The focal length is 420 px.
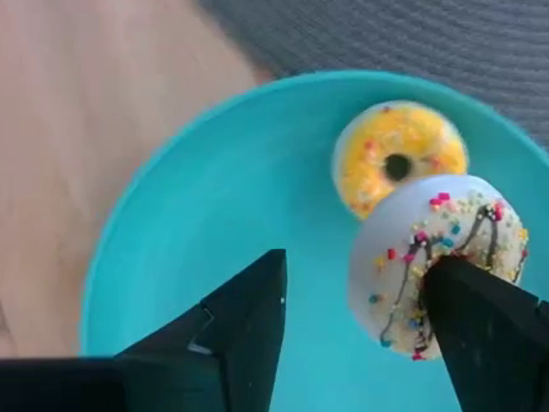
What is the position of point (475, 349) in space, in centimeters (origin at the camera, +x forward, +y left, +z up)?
(7.9, -4.0, -2.9)

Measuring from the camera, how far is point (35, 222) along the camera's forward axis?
18.1 centimetres

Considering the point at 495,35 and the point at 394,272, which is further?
the point at 495,35

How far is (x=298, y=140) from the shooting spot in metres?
0.161

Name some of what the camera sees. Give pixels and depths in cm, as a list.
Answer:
- yellow-frosted donut (398,158): 14.5 cm
- teal plate (212,216): 16.9 cm
- white donut (411,249): 8.7 cm

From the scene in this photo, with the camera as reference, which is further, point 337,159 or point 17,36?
point 17,36

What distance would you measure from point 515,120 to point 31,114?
0.196 metres

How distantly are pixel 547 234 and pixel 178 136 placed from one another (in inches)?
5.57

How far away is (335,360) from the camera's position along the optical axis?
169mm

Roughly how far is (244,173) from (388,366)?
0.098 m

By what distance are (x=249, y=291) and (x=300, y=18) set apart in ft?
0.410

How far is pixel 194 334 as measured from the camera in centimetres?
6.5

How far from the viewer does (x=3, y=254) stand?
183mm

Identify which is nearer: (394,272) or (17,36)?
(394,272)

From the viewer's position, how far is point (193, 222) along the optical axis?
169mm

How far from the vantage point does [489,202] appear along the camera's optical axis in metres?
0.087

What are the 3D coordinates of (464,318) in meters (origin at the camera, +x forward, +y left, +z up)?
(0.083, -0.040, -0.024)

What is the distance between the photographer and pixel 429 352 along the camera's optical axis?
9.6 centimetres
